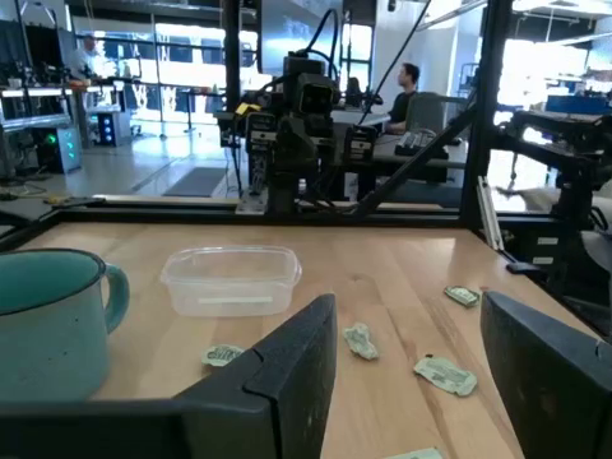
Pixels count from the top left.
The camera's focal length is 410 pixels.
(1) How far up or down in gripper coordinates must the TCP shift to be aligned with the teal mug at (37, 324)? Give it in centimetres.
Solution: down 9.3 centimetres
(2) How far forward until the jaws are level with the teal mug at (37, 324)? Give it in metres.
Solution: 0.135 metres
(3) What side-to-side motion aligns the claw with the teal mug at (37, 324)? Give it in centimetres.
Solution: left 22.9 centimetres
